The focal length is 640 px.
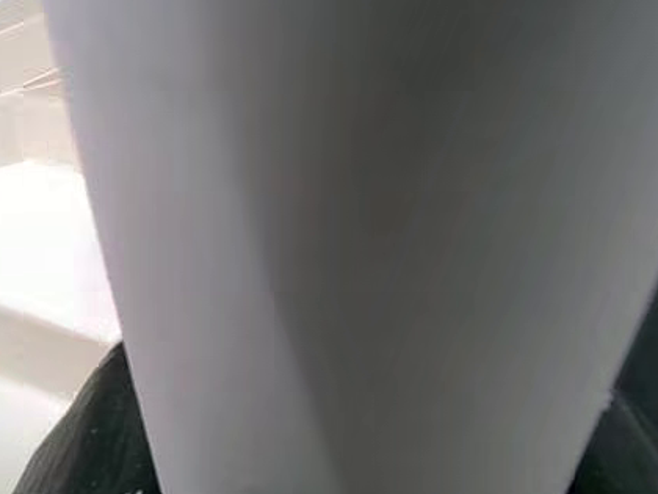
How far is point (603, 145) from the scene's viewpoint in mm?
49

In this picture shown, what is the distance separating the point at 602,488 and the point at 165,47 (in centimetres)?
5.4

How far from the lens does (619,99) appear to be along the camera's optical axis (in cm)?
4.7

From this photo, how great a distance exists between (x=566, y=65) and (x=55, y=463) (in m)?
0.056

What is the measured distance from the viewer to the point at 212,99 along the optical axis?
0.152 feet

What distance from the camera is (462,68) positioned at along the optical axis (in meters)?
0.044

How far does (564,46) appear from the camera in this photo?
0.044 m

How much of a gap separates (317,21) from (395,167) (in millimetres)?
12

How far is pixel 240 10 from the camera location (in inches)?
1.68

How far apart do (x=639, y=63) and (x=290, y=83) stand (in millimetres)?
24

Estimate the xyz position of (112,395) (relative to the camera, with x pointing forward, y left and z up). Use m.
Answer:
(0.065, 0.023, -0.016)

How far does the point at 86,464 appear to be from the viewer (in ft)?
0.192

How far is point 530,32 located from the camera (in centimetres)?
4.3

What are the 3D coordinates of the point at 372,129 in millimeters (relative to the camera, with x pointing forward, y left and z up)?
(46, -3, 8)

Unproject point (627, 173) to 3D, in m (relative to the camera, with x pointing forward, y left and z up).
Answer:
(0.051, -0.023, 0.006)

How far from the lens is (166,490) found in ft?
0.194

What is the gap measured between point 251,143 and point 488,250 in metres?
0.020
